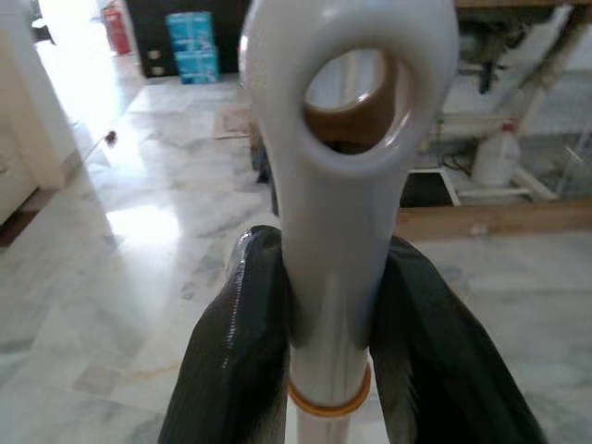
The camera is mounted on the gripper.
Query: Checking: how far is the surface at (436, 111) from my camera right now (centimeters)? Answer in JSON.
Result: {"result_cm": 6}
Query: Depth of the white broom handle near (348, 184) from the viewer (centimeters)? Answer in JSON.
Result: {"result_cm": 6}
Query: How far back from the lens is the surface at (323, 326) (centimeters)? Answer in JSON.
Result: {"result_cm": 8}
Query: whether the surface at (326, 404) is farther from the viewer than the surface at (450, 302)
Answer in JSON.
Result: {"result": true}
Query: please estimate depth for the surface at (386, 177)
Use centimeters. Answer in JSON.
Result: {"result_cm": 6}
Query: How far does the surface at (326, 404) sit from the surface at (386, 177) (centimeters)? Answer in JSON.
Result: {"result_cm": 7}
